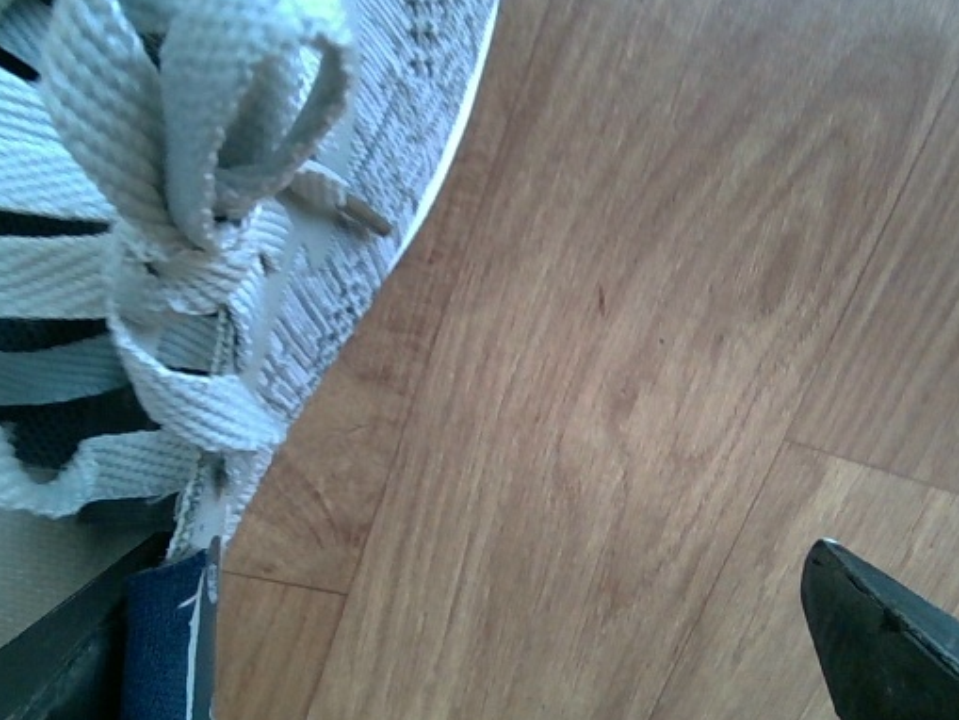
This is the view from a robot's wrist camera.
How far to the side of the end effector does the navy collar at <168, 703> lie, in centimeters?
3.4 to the left
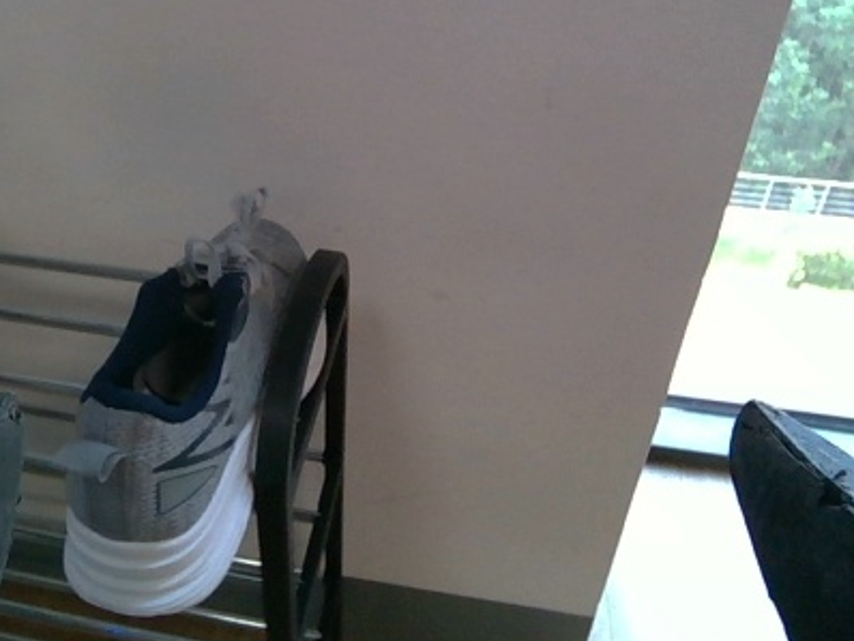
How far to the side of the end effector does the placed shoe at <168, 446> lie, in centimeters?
7.1 to the left
